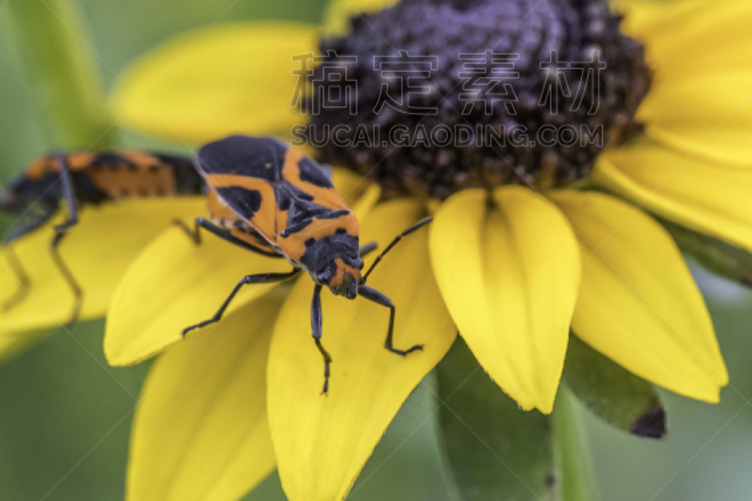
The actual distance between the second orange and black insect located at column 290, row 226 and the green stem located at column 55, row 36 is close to 16 mm.
